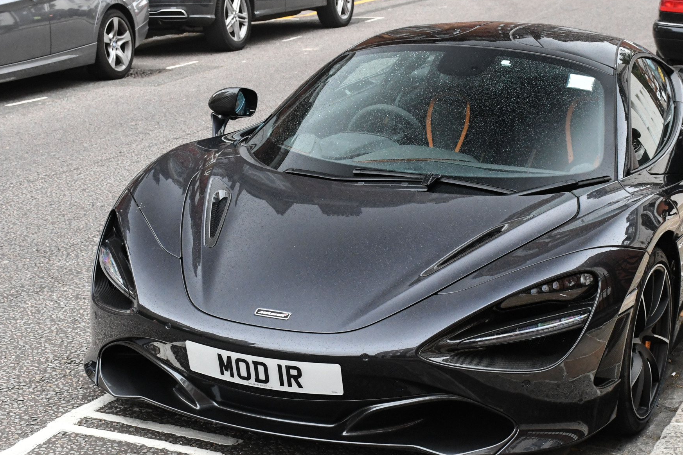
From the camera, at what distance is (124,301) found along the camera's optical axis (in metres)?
3.73

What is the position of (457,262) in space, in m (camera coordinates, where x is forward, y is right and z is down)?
(3.50, 0.36, 0.11)

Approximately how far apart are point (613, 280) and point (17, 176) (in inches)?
199

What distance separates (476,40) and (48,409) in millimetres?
2257

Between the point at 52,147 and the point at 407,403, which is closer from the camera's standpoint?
the point at 407,403

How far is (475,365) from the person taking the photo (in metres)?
3.29

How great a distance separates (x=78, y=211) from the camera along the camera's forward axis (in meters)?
6.62

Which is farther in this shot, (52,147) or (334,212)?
(52,147)

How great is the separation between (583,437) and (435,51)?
1872 mm

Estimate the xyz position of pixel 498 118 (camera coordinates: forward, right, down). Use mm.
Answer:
(4316, 599, -415)

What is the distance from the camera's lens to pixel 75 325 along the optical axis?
190 inches

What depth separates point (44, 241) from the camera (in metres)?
6.04

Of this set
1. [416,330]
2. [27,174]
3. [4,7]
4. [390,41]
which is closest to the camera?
[416,330]

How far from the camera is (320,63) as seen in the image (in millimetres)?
12157

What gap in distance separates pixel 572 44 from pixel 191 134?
14.9 feet

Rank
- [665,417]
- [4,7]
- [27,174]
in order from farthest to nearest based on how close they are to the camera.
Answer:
1. [4,7]
2. [27,174]
3. [665,417]

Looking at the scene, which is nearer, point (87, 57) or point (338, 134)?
point (338, 134)

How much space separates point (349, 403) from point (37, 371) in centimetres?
154

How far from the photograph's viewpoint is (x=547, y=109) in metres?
4.34

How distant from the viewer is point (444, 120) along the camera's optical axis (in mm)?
4376

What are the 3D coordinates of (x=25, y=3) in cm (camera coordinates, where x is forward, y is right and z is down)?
(1035, -287, -204)

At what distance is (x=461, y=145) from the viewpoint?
4.26 m

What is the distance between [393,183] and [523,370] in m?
1.05
